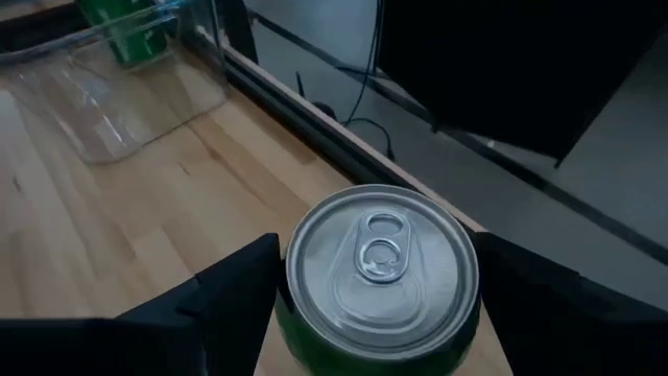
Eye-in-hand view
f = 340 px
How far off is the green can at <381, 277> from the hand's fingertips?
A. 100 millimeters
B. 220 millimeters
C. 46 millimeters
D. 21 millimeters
D
